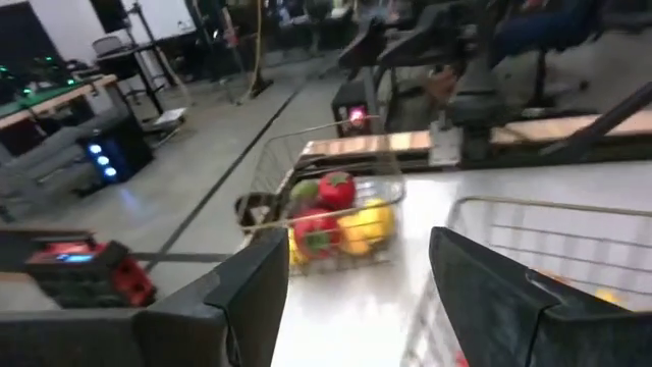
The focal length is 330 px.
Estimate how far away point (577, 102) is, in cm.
234.6
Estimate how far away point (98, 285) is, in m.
1.516
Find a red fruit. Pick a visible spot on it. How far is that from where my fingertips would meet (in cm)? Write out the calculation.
Where the fingertips would meet: at (359, 244), depth ≈ 11.0 cm
Red fruit: at (336, 182), depth ≈ 56.2 cm
Forward = object depth − fingertip depth = 56.2 − 11.0 = 45.2 cm
Right of the fingertips ≈ 0.3 cm
Down from the fingertips ≈ -2.6 cm
Total distance = √(forward² + right² + down²) = √(45.2² + 0.3² + (-2.6)²) = 45.3 cm
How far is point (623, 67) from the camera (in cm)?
263.5
